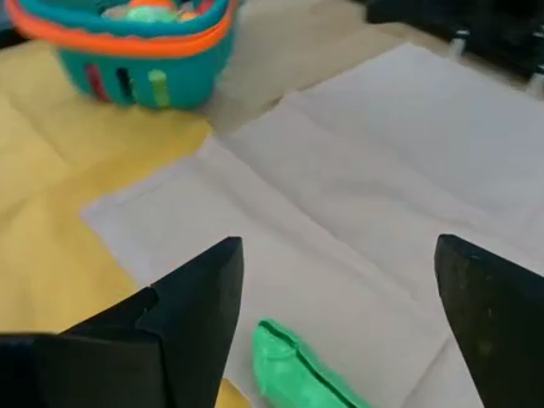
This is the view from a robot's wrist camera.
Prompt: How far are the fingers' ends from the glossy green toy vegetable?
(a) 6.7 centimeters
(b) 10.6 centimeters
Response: b

